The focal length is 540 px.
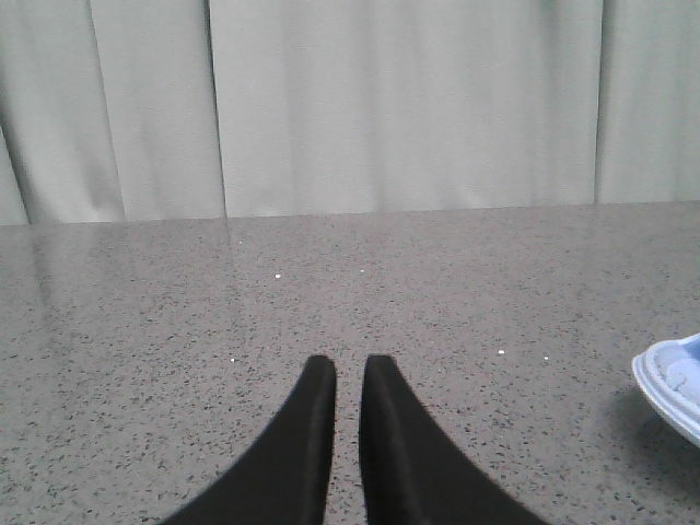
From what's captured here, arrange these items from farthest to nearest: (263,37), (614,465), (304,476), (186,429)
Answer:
(263,37) > (186,429) > (614,465) > (304,476)

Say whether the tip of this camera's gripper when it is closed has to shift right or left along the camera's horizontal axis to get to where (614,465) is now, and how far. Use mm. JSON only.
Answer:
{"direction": "right", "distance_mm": 115}

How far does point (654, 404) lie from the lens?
0.22 meters

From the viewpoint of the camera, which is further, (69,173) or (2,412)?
(69,173)

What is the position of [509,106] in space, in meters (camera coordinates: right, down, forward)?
(0.176, -0.149, 0.602)

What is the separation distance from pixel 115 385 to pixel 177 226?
0.32 meters

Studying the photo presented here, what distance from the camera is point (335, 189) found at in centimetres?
62.6

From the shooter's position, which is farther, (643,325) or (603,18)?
(603,18)

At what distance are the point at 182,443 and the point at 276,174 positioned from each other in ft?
1.29

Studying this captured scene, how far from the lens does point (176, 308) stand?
0.40m

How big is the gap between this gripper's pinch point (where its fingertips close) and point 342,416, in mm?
169

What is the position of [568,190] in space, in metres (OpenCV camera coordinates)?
(0.254, -0.058, 0.632)

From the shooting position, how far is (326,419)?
86 mm

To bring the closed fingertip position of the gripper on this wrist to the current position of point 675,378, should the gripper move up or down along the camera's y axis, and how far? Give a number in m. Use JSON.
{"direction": "down", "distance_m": 0.025}

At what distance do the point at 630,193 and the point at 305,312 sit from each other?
444mm

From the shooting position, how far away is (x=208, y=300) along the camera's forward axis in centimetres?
41.3

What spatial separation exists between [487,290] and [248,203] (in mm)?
320

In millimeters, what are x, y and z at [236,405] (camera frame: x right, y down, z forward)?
(-60, 87, 287)

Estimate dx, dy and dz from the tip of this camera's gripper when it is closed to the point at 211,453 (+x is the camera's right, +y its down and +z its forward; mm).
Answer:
(-64, 66, 136)

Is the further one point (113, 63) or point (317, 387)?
point (113, 63)

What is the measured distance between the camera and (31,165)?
624 mm

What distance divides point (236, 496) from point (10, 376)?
1.059ft

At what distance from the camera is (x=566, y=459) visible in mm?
241

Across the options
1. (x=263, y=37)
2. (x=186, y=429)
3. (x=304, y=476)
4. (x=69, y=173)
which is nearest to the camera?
(x=304, y=476)

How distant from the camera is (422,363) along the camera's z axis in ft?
1.04

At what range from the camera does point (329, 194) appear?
62.7cm

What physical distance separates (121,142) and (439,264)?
14.86 inches
